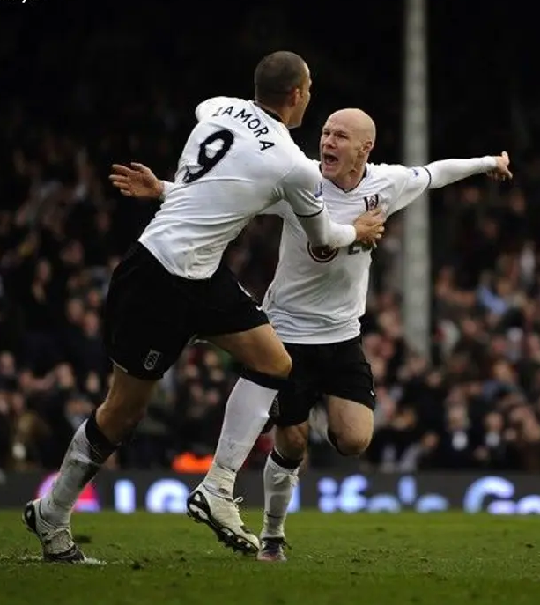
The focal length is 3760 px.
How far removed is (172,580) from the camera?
55.9ft

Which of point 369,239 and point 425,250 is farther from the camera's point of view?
point 425,250

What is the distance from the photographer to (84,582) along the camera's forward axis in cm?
1667

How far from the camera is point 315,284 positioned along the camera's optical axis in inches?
817

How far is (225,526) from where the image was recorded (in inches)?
741

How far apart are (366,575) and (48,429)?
19.9 meters

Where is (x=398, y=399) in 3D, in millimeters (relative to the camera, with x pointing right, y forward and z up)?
(1445, 42282, -1089)

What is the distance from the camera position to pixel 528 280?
158 feet

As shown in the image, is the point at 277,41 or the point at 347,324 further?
the point at 277,41

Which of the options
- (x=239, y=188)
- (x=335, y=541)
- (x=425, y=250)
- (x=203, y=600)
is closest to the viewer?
(x=203, y=600)

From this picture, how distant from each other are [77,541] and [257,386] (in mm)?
3882

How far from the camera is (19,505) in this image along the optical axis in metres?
35.8

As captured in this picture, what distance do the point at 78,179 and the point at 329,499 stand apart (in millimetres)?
9359

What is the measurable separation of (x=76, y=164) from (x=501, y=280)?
5628 millimetres

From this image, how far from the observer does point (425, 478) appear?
3775cm

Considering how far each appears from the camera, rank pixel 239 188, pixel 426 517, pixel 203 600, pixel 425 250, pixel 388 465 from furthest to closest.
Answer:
1. pixel 425 250
2. pixel 388 465
3. pixel 426 517
4. pixel 239 188
5. pixel 203 600

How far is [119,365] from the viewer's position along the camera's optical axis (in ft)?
60.6

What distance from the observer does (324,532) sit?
25610 millimetres

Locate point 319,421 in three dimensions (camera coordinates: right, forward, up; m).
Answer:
(0.31, 23.58, -0.75)

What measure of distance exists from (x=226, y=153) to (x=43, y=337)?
21.7 m

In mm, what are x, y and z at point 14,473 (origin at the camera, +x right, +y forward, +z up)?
(-2450, 36093, -1639)

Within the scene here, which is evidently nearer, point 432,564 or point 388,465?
point 432,564

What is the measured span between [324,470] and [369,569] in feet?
61.9
